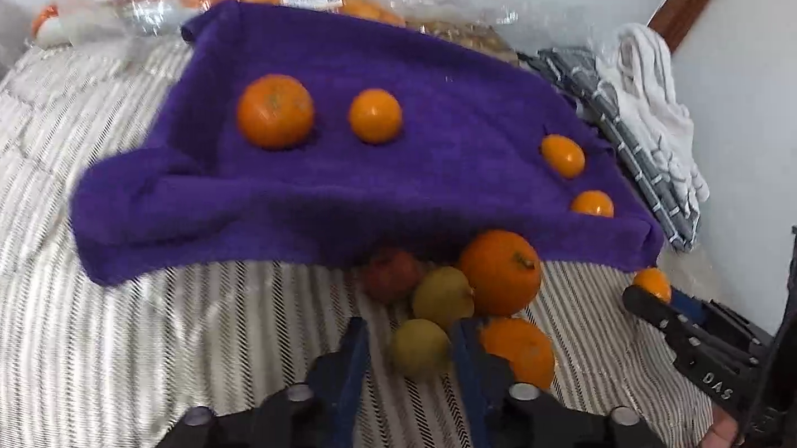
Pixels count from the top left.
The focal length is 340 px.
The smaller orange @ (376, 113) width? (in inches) 1.2 inches
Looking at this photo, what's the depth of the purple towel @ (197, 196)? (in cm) 10.0 centimeters
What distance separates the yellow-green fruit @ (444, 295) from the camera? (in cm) 13.6 centimeters
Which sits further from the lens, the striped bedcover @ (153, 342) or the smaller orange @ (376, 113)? The smaller orange
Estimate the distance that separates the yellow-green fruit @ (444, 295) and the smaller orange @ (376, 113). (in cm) 10.8 centimeters
